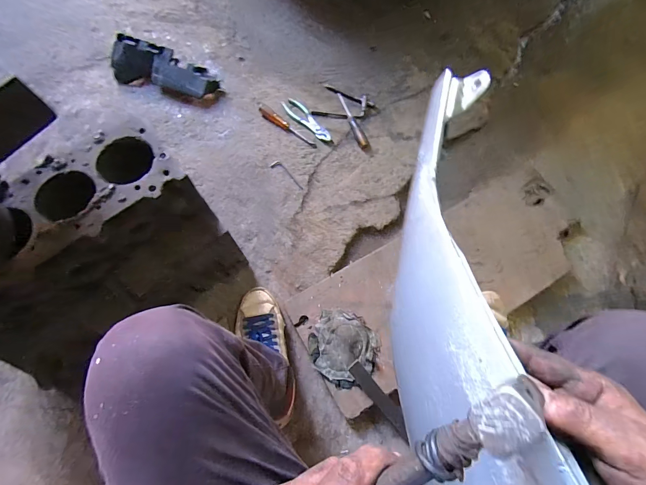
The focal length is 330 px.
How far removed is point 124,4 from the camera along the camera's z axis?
1189mm

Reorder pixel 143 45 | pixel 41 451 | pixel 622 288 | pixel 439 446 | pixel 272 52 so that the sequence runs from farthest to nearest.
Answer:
pixel 272 52, pixel 143 45, pixel 622 288, pixel 41 451, pixel 439 446

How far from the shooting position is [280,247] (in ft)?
2.695

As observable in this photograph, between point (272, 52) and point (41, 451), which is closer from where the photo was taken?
point (41, 451)

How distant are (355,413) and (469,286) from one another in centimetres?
51.5

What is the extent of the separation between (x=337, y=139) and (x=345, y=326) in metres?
0.547

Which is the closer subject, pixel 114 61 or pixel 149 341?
pixel 149 341

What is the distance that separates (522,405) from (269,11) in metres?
1.422

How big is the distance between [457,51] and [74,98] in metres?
1.274

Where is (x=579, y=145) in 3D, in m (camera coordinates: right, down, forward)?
(0.805, -0.303, 1.019)

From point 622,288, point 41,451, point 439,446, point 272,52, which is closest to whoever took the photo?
point 439,446

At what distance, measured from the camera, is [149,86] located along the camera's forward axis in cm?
100.3

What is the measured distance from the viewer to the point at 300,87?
3.427 ft

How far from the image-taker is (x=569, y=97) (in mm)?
1146

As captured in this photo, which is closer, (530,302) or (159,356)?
(159,356)

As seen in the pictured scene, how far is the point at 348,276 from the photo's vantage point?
765 millimetres

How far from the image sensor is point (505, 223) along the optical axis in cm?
83.2

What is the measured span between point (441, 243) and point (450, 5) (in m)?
1.316

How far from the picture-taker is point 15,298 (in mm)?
505

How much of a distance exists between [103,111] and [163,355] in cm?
102.2

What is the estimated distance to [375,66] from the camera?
43.81 inches

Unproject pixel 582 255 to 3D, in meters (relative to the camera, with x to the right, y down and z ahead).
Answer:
(0.677, 0.034, 0.848)

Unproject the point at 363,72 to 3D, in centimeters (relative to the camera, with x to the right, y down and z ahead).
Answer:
(13.6, -57.2, 109.5)
